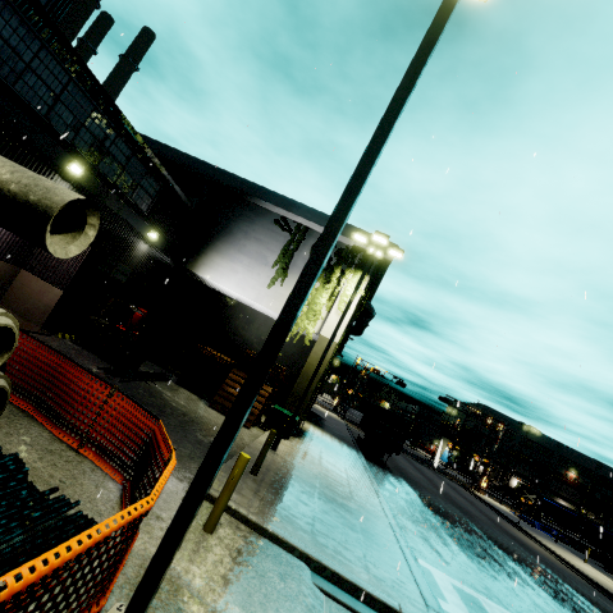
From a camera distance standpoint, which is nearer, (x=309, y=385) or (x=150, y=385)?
(x=150, y=385)

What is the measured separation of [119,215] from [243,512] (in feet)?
39.8

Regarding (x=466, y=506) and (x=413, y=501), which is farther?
(x=466, y=506)

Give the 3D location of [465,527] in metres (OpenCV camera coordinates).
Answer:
(8.17, 11.39, 22.59)

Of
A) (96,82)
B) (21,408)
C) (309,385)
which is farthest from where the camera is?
(309,385)

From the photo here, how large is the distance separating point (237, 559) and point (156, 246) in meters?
15.3

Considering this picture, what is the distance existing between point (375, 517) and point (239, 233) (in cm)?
1503

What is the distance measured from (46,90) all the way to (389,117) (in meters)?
10.4

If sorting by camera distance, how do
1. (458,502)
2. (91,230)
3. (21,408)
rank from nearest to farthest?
1. (91,230)
2. (21,408)
3. (458,502)

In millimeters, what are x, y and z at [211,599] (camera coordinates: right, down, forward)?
(-1217, 3697, 5415)

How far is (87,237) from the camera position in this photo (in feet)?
22.4

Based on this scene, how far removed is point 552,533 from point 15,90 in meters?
59.7

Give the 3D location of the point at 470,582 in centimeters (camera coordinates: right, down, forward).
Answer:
(482, 815, 1305)

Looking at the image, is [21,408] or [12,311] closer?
[21,408]

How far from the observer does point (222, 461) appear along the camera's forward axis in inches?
169

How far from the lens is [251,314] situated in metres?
25.5

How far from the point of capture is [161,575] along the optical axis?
13.5ft

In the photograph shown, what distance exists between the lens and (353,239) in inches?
820

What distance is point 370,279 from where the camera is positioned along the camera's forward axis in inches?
828

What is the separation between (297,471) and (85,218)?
34.2ft

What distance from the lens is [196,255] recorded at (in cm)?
2217

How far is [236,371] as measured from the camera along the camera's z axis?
59.4ft

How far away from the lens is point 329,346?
18.5 metres
